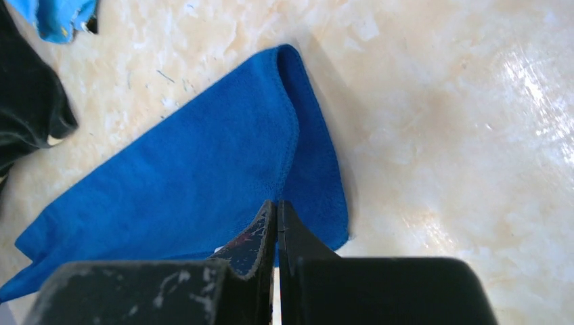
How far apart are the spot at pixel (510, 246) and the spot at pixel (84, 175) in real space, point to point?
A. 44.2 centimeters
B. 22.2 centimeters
A
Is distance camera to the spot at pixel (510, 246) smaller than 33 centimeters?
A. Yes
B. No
A
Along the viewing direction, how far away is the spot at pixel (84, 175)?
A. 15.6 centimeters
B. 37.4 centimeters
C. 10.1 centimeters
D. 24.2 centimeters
B
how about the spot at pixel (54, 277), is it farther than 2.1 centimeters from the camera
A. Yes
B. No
A
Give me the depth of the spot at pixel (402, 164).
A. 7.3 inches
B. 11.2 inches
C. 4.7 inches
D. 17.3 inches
A
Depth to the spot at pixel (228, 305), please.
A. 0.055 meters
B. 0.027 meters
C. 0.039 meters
C
